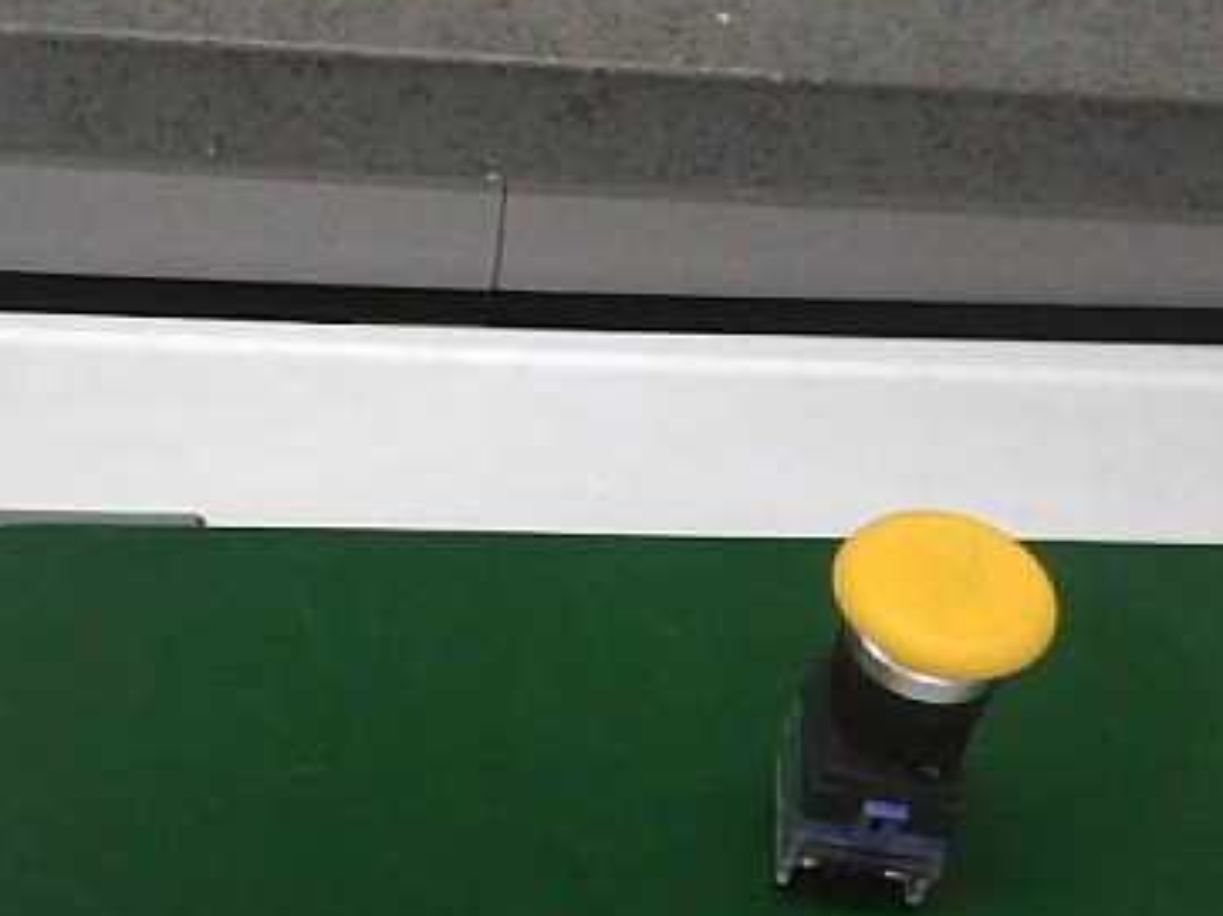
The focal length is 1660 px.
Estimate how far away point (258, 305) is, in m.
0.549
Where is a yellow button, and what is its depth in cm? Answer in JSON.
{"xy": [934, 586], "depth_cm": 28.7}
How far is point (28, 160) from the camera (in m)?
0.492
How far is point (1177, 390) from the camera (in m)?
0.568
